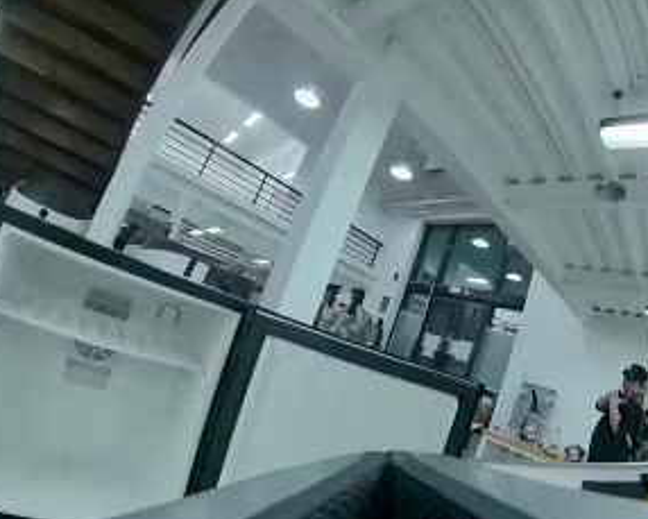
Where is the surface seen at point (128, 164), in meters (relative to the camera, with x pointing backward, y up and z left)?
(-1.445, 0.426, 0.869)

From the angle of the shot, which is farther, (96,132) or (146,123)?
(96,132)

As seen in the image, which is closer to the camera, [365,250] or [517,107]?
[517,107]

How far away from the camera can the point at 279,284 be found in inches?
65.62

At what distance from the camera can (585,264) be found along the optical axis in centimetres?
340.2

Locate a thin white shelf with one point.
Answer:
(100, 336)

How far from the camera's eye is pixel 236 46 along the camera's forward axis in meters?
2.758

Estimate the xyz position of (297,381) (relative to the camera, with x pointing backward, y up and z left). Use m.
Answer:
(-0.525, -0.193, 0.045)

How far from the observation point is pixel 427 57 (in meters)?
1.946

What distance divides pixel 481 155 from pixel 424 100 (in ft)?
2.482

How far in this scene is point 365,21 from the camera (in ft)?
5.421

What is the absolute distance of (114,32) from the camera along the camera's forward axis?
6.205 ft

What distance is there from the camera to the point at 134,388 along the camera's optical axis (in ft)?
2.179

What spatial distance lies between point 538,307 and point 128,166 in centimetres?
458.6

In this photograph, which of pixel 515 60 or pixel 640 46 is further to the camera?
pixel 515 60

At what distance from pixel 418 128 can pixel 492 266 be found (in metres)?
2.651

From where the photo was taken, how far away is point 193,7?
186.8 centimetres

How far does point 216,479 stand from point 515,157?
2.837m
